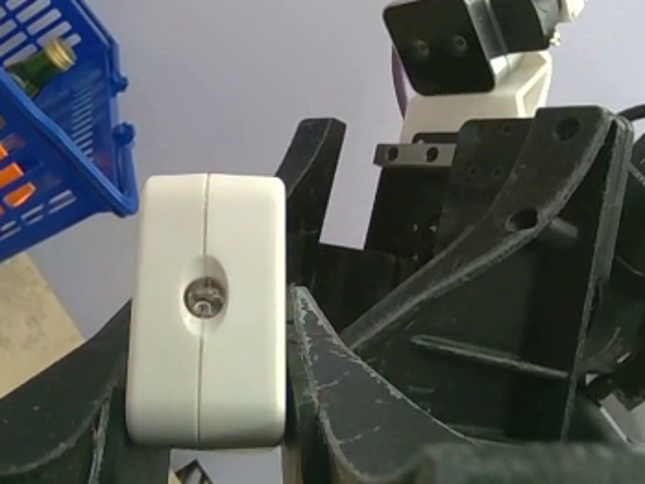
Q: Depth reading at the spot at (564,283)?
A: ~8.2 inches
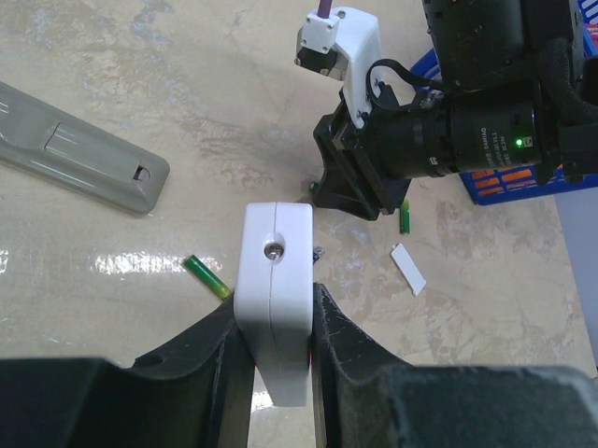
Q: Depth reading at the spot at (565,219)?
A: ~28.3 inches
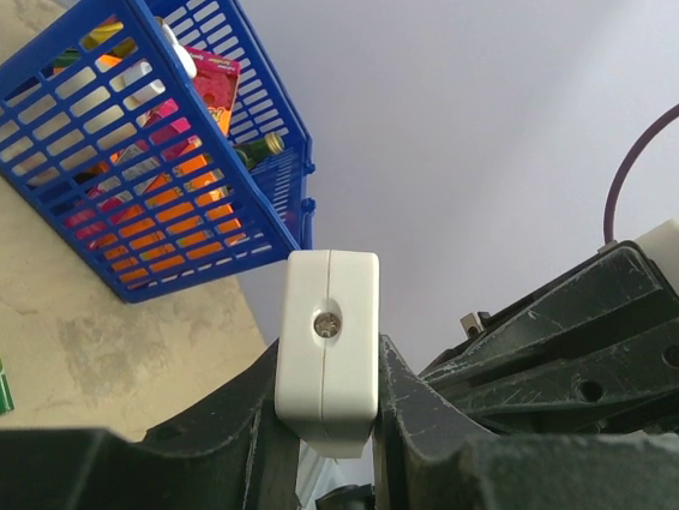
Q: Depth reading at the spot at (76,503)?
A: ~1.3 inches
